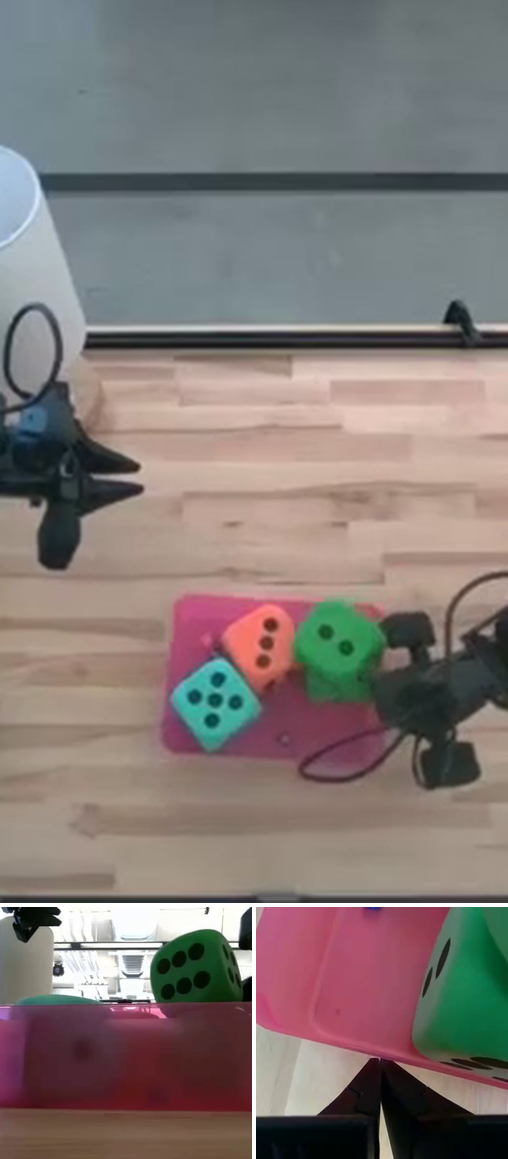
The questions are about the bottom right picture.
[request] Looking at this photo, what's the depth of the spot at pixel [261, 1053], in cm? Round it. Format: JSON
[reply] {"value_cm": 14}
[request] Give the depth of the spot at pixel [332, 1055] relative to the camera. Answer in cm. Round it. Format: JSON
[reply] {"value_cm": 14}
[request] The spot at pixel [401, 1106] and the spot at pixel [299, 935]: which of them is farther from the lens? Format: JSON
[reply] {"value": "spot at pixel [299, 935]"}
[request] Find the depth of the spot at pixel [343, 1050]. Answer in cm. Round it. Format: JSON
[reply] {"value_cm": 15}
